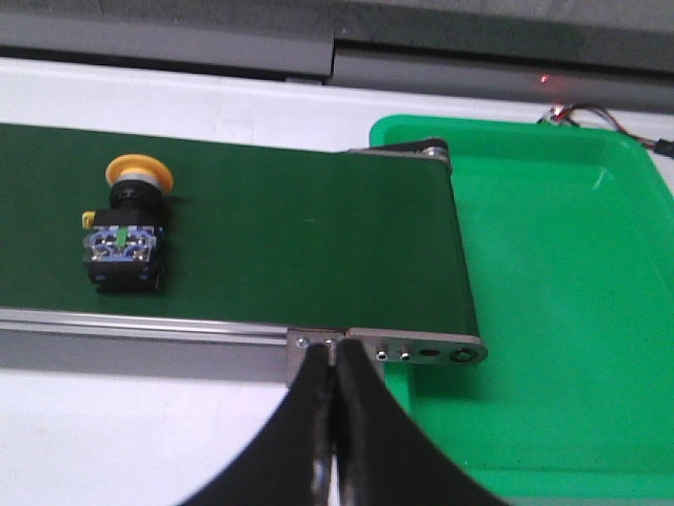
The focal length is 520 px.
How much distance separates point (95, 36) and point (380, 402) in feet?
1.795

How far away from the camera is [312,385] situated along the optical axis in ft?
0.297

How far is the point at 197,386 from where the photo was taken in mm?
332

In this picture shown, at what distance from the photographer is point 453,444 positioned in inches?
12.62

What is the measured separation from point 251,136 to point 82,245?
221mm

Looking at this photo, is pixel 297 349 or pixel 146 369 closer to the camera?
pixel 297 349

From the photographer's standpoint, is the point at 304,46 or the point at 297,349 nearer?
the point at 297,349

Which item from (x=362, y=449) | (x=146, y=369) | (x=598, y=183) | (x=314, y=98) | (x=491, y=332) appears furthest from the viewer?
(x=314, y=98)

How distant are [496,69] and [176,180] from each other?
0.367 m

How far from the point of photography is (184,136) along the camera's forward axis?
0.486 m

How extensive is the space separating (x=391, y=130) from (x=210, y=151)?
0.589ft

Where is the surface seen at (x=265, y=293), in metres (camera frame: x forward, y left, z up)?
(0.301, 0.039, -0.031)

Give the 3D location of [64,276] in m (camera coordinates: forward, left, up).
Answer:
(0.296, 0.152, -0.020)

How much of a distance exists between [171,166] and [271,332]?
0.148 m

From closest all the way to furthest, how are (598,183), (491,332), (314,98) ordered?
(491,332), (598,183), (314,98)

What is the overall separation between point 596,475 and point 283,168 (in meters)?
0.267

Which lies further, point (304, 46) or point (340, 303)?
point (304, 46)

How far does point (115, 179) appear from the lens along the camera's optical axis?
1.046 ft

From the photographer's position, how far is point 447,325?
0.296 meters

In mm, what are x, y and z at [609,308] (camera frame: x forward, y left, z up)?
(398, -210, -51)

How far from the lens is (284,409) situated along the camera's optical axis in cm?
8.3

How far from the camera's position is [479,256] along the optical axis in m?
0.423

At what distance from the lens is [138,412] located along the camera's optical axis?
31.8cm
